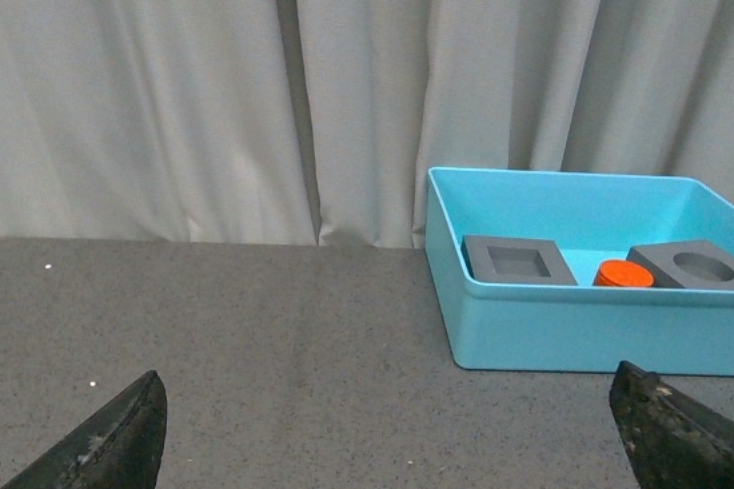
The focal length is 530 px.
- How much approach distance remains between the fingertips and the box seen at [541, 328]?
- 0.297 m
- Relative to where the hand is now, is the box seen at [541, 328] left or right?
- Right
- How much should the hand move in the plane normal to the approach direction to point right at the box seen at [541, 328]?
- 0.170 m to the right, then 0.192 m down
